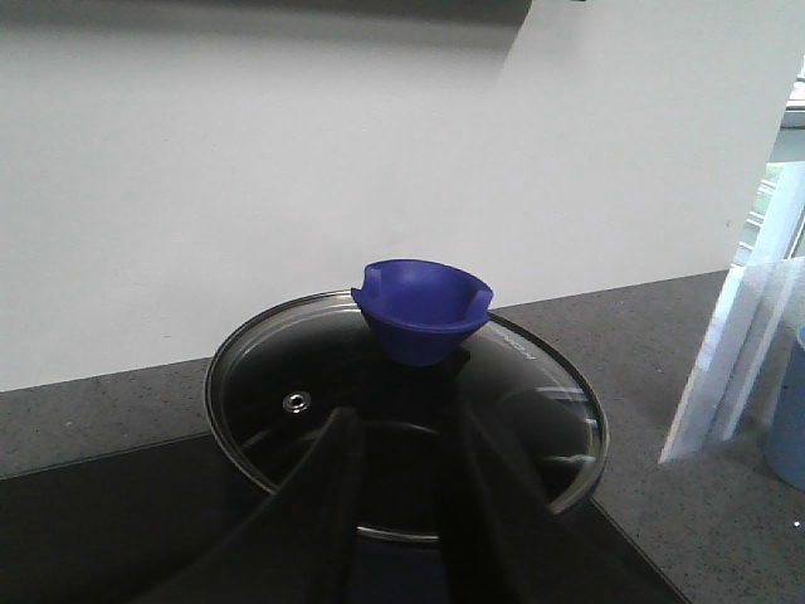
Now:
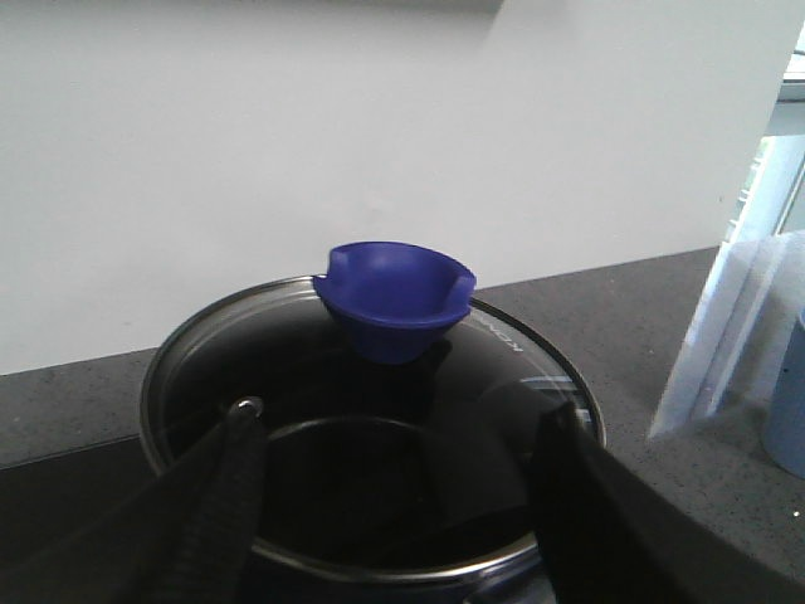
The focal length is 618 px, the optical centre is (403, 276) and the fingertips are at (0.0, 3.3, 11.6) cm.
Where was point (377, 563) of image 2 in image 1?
[405, 526]
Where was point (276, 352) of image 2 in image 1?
[316, 357]
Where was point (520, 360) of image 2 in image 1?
[533, 369]
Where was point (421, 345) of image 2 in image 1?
[446, 349]
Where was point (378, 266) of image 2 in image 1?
[407, 281]
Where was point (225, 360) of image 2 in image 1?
[272, 363]
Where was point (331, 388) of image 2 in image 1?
[365, 388]
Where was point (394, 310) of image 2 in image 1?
[422, 317]
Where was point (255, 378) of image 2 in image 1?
[301, 378]
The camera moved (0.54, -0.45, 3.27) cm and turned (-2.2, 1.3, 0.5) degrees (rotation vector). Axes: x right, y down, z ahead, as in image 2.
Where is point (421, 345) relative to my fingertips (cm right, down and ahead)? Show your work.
Match in image 1: (446, 349)
Lens distortion: small
With the camera's turn undone = (446, 349) rotated by (2.2, -1.3, -0.5) degrees = (432, 325)
Shift in y = 325 - 345 = -20 px
Pixels from centre = 325 - 276 = 49 px
Depth = (focal length * move down - pixels from centre * move ahead) / shift = (618 * (-0.45) - 49 * 3.27) / (-20) = (-278.1 - 160.23) / (-20) = -438.33 / (-20) = 21.9 cm
Right of the camera = (x - centre x) * depth / focal length = (421 - 403) * 21.9 / 618 = 0.6 cm
Down from the camera = (y - centre y) * depth / focal length = (345 - 276) * 21.9 / 618 = 2.4 cm
Offset = (right, down, depth) - fingertips = (0.6, 2.4, 21.9) - (0.0, 3.3, 11.6) = (0.6, -0.9, 10.3) cm
Between the fingers? no
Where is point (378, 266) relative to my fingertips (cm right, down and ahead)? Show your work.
Match in image 1: (407, 281)
Lens distortion: small
With the camera's turn undone = (407, 281) rotated by (2.2, -1.3, -0.5) degrees = (393, 257)
Shift in x = 393 - 378 = 15 px
Pixels from centre = 393 - 403 = -10 px
Depth = (focal length * move right - pixels from centre * move ahead) / shift = (618 * 0.54 - (-10) * 3.27) / 15 = (333.72 - (-32.7)) / 15 = 366.42 / 15 = 24.4 cm
Right of the camera = (x - centre x) * depth / focal length = (378 - 403) * 24.4 / 618 = -1.0 cm
Down from the camera = (y - centre y) * depth / focal length = (266 - 276) * 24.4 / 618 = -0.4 cm
Offset = (right, down, depth) - fingertips = (-1.0, -0.4, 24.4) - (0.0, 3.3, 11.6) = (-1.0, -3.7, 12.8) cm
Between the fingers? no
